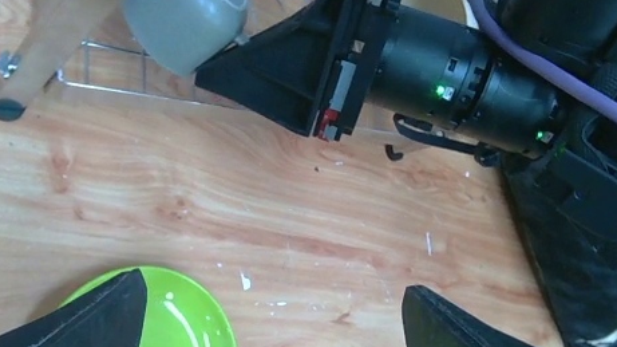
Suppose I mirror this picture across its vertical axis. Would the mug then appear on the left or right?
right

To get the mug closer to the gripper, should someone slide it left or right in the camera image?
right

